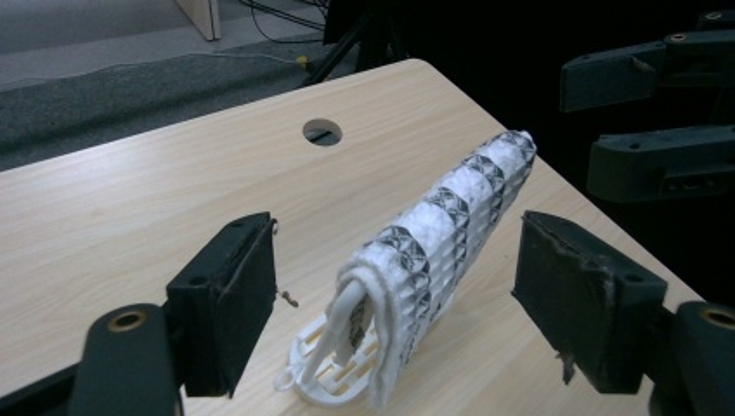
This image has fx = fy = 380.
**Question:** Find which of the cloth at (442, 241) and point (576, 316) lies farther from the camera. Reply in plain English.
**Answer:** Of the cloth at (442, 241) and point (576, 316), the one sitting further away is the cloth at (442, 241).

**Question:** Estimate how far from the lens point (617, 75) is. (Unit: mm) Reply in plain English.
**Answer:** From where the picture was taken, point (617, 75) is about 160 mm away.

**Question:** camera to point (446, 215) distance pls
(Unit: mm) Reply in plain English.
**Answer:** The range from the camera to point (446, 215) is 166 mm.

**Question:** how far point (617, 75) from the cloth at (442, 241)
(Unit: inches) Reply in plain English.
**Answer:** From point (617, 75) to the cloth at (442, 241) it is 4.1 in.

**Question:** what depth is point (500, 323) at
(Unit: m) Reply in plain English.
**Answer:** The camera sees point (500, 323) at a depth of 0.362 m.

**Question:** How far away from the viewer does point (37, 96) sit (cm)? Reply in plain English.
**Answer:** From the viewpoint of this photo, point (37, 96) is 115.8 cm away.

